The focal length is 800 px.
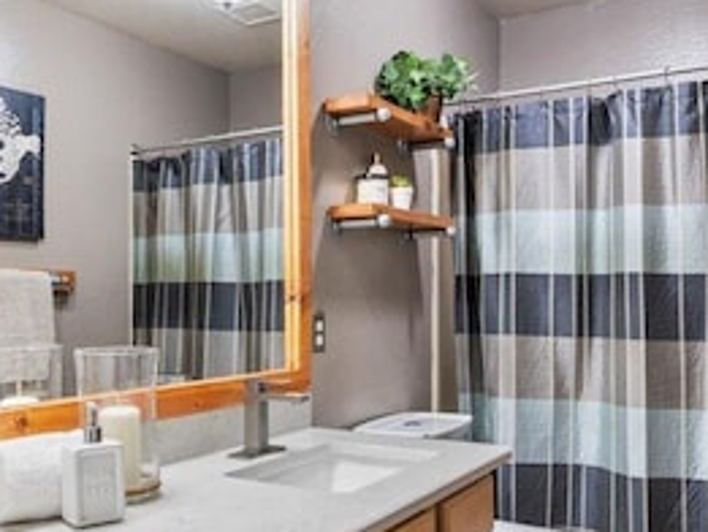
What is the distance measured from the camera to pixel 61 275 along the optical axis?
4.94 feet

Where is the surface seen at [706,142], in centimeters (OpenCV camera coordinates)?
(109, -38, 264)

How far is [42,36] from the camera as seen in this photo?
4.87ft

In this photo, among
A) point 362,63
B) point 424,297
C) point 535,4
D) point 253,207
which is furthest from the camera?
point 535,4

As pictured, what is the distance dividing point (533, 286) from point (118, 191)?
1.63 meters

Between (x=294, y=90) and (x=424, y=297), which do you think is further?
(x=424, y=297)

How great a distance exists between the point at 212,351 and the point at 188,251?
25 centimetres

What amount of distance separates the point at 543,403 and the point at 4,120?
79.9 inches

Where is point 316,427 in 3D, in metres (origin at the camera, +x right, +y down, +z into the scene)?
(-0.11, 0.45, 2.23)

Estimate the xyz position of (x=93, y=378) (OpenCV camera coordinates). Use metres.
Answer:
(-0.50, 0.22, 1.48)

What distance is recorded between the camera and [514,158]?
2867mm

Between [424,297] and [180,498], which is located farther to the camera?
[424,297]

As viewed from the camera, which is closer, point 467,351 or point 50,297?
point 50,297

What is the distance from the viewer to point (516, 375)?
2826mm

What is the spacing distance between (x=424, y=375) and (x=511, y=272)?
0.49m

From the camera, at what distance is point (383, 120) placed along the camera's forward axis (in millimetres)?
2330

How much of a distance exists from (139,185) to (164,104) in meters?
0.21

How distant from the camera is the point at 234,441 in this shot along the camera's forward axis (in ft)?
6.27

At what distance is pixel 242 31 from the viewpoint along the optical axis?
2022mm

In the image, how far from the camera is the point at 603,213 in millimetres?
2753

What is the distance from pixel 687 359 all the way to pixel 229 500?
5.77 feet

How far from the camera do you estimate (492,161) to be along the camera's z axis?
2.91 m

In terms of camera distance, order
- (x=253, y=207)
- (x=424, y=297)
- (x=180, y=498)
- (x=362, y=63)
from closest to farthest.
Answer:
(x=180, y=498), (x=253, y=207), (x=362, y=63), (x=424, y=297)
